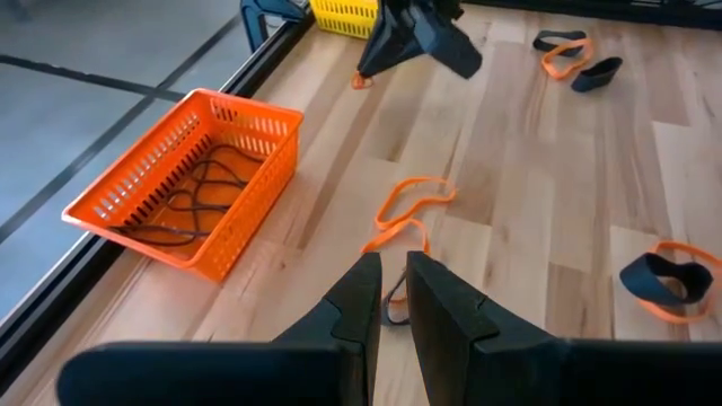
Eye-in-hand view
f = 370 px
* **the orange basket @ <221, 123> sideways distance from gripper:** Left 14.2 centimetres.
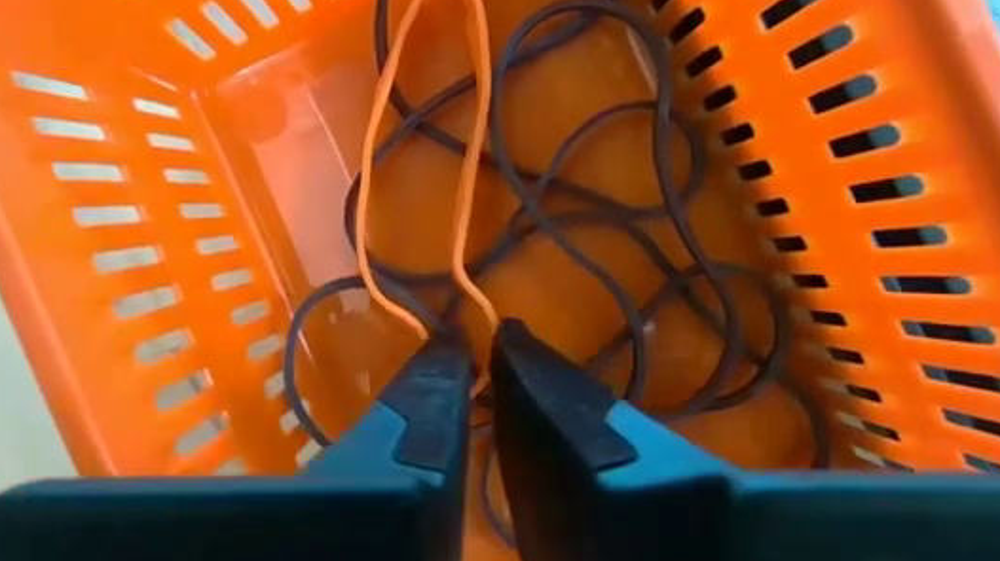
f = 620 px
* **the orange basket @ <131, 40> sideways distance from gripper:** Left 6.0 centimetres.
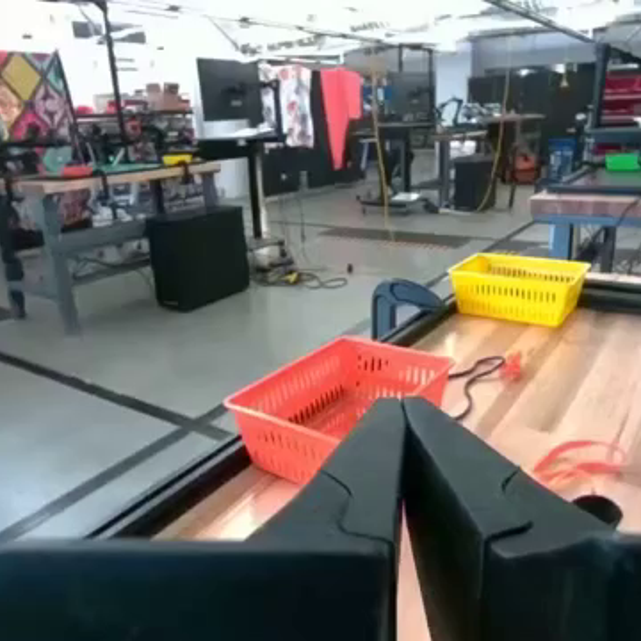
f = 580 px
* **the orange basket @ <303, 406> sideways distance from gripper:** Left 5.2 centimetres.
